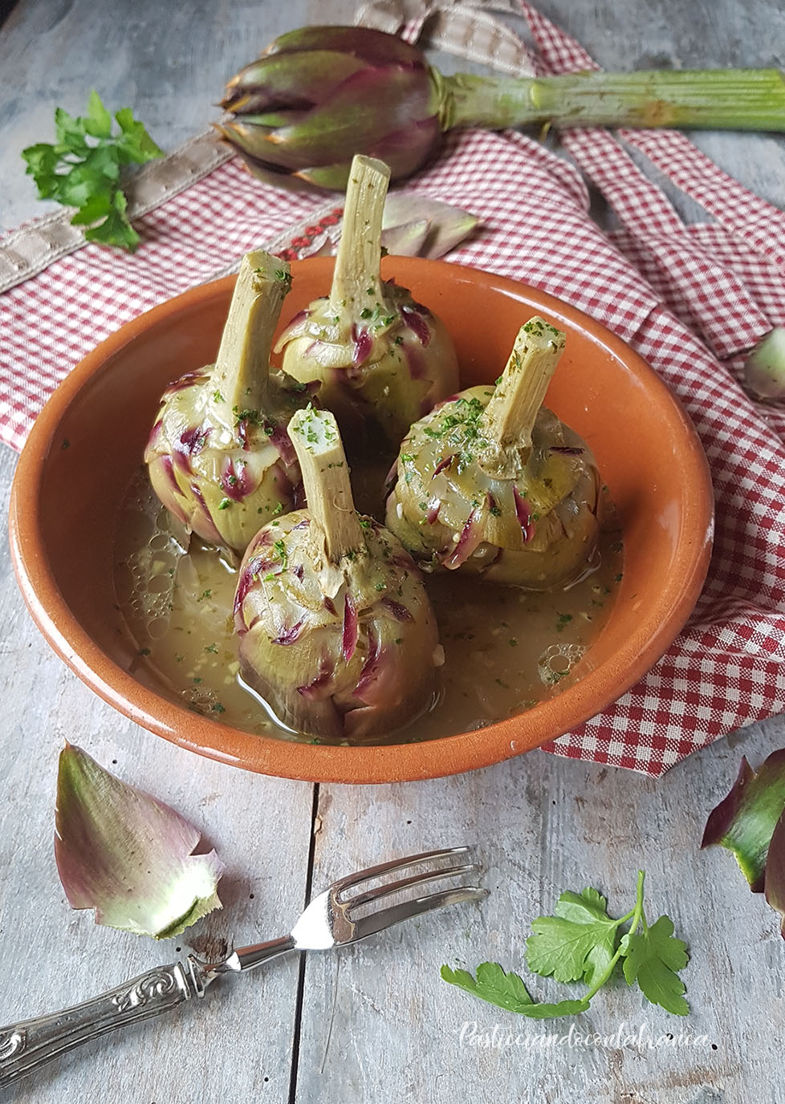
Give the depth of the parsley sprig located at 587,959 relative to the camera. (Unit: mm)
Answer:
519 mm
